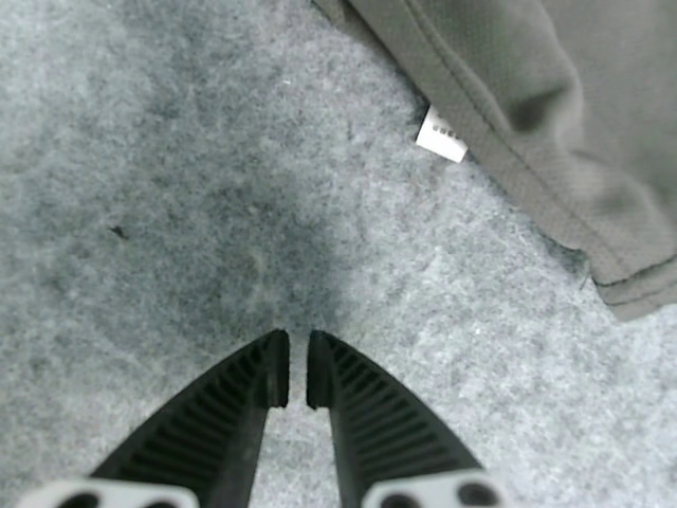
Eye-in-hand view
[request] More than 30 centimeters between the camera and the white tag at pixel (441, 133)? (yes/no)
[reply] No.
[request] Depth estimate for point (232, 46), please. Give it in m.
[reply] 0.133 meters.
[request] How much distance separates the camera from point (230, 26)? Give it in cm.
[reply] 13.3 centimeters.
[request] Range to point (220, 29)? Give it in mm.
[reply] 133 millimeters.
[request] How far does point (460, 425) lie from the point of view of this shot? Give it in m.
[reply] 0.134 meters.
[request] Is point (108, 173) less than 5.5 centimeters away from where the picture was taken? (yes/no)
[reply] No.
